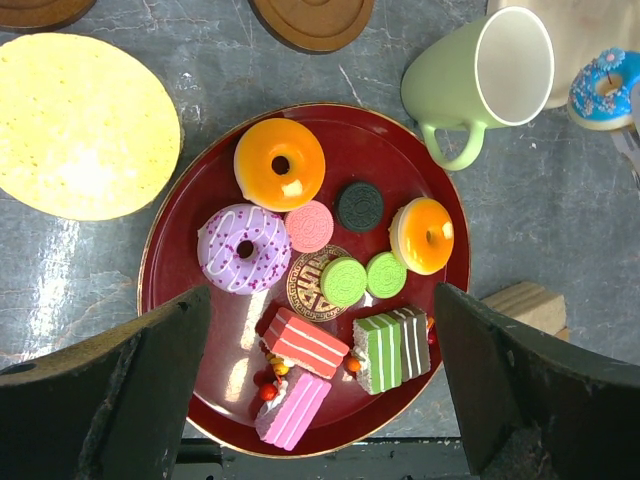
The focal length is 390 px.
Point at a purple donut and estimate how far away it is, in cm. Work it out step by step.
Position in the image: (243, 222)
Opposite edges: (198, 249), (290, 249)
Size in pixels = 290 - 198 = 92 px
Real size: about 6.6 cm
Depth = focal length * real size / size in pixels = 390 * 6.6 / 92 = 28.0 cm
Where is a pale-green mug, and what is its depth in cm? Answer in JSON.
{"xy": [467, 77], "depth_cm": 27.2}
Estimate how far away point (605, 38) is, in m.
0.461
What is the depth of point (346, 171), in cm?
34.3
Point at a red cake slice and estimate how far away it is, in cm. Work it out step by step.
Position in the image: (292, 337)
Opposite edges: (270, 325), (339, 364)
Size in pixels = sqrt((339 - 270)^2 + (364 - 325)^2) = 79 px
Real size: about 6.9 cm
Depth = focal length * real size / size in pixels = 390 * 6.9 / 79 = 34.1 cm
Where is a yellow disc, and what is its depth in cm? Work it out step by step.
Position in the image: (90, 125)
Opposite edges: (90, 38), (90, 219)
Size in pixels = 219 - 38 = 181 px
Real size: about 10.4 cm
Depth = focal length * real size / size in pixels = 390 * 10.4 / 181 = 22.4 cm
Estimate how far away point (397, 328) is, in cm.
35.6
